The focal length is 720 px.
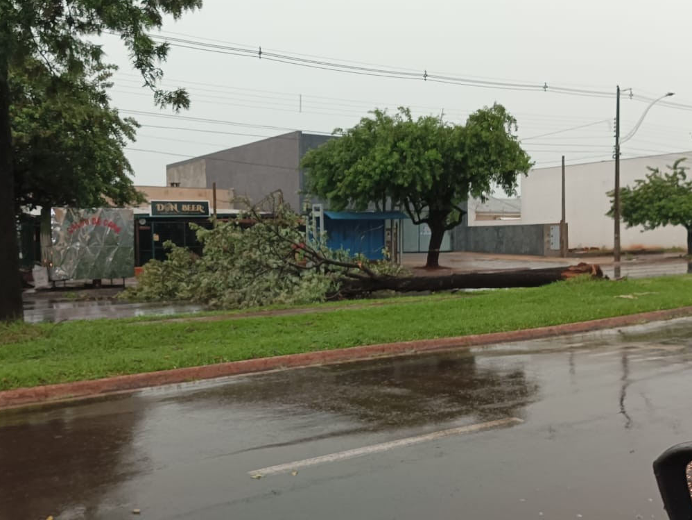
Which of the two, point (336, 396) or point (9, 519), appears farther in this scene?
point (336, 396)

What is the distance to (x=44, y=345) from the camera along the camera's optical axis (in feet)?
37.1

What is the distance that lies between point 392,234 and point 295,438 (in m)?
30.9

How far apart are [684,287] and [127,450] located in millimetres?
17607

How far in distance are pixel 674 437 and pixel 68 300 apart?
19.3m

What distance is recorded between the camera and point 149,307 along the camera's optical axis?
19.2 metres

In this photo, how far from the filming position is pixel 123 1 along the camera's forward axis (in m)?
10.7

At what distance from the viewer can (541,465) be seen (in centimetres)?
570

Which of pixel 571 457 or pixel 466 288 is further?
pixel 466 288

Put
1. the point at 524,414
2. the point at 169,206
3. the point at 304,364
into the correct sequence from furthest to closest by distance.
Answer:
the point at 169,206
the point at 304,364
the point at 524,414

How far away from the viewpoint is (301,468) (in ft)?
18.9

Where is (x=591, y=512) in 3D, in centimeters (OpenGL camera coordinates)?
(161, -165, -479)

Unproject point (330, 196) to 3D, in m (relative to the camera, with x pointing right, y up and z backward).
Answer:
(-0.75, 3.01, -34.42)

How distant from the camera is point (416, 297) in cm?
1923

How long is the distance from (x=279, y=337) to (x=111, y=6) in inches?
229

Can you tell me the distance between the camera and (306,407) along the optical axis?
25.9 feet

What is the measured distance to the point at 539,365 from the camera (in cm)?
1000

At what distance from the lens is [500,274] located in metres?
20.0

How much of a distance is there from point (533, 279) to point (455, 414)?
13.5 m

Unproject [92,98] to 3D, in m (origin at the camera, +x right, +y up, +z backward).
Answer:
(-4.98, 3.16, -13.99)

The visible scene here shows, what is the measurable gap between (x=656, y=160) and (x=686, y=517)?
5629 cm

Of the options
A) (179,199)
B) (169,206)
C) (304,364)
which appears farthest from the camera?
(179,199)

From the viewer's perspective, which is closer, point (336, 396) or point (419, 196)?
point (336, 396)
